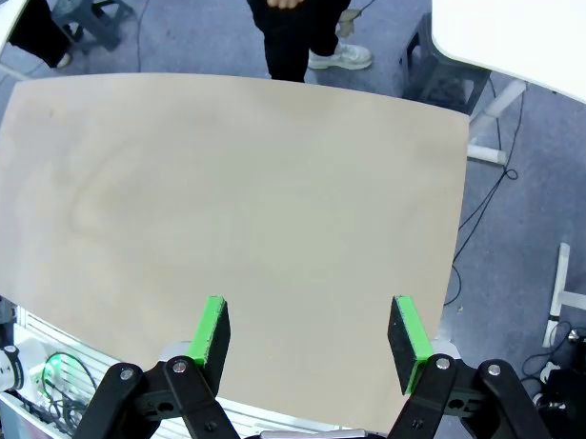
The spot at (275, 258) is at a depth of 58.7cm.
Relative to the camera, the spot at (433, 50) sits at a depth of 103.7cm.
The real-world distance between the spot at (337, 68) and the spot at (466, 45) is approximately 101.7cm.
Measured from the camera, the closer of the spot at (337, 68) and the spot at (530, 33) is the spot at (530, 33).
